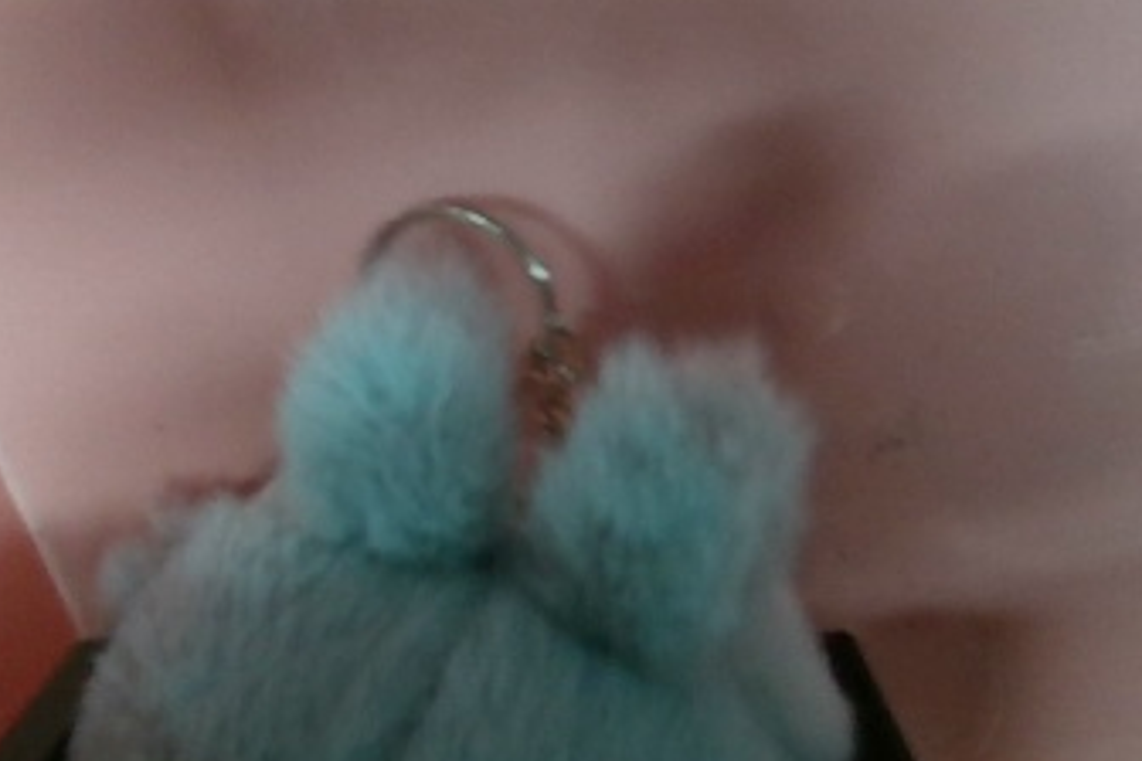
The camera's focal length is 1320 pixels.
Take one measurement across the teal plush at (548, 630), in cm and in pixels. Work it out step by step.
Actual size ≈ 6.8 cm
Endpoints: (107, 630), (810, 630)
Size in pixels = 810 - 107 = 703 px
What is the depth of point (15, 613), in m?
0.179
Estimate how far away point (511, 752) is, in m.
0.111
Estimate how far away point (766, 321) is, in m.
0.150
